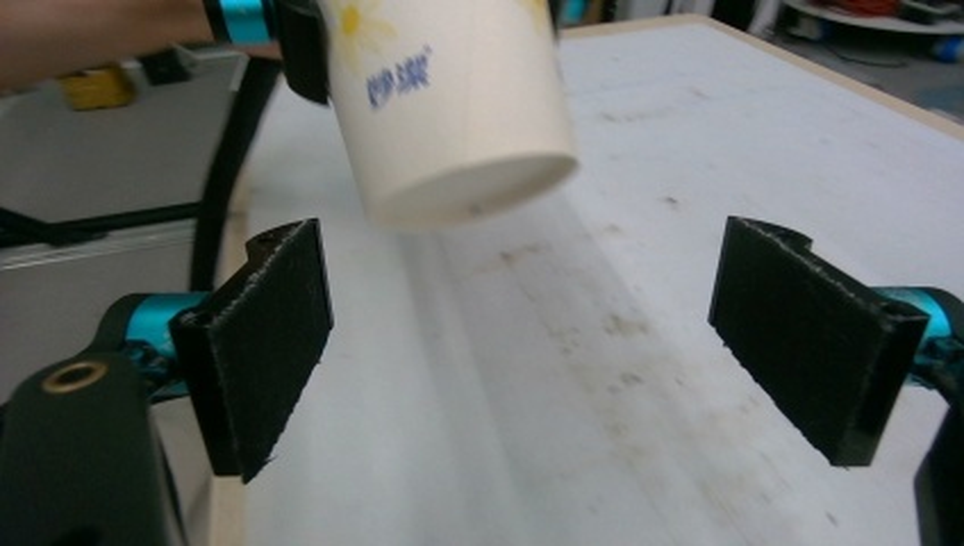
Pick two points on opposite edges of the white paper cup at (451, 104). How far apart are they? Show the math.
Actual size ≈ 5.2 cm
Edges: (339, 118), (563, 92)
Size in pixels = sqrt((563 - 339)^2 + (118 - 92)^2) = 226 px
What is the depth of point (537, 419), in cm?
20.4
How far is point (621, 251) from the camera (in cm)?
28.1
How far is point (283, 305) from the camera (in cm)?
8.5
